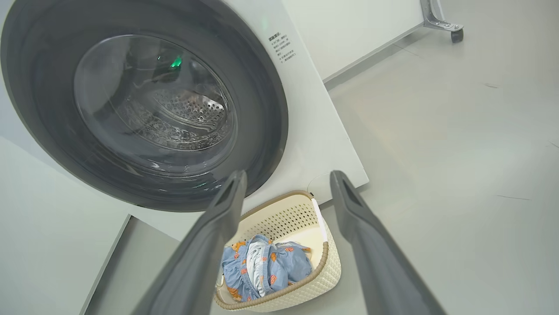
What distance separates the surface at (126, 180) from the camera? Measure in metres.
Close to 0.471m.
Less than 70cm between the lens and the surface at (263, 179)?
yes
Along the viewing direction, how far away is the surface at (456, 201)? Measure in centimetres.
That's 46.4cm.
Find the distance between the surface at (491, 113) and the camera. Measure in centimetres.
Around 54.8cm.
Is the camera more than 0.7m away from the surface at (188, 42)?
no
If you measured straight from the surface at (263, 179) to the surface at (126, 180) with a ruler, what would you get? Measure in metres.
Approximately 0.302m.
